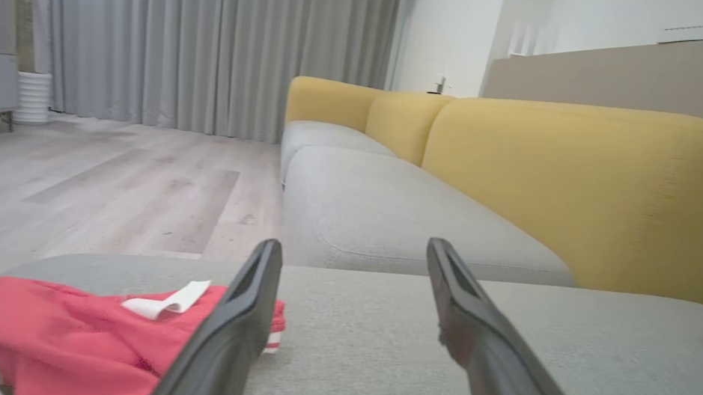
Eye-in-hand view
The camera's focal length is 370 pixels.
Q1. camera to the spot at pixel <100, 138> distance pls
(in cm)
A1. 256

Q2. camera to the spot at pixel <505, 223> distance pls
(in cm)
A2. 92

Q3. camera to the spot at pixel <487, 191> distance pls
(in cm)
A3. 118

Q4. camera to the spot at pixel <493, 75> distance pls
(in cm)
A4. 184

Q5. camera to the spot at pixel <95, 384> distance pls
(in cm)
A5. 18

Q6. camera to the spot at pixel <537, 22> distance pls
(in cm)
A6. 185

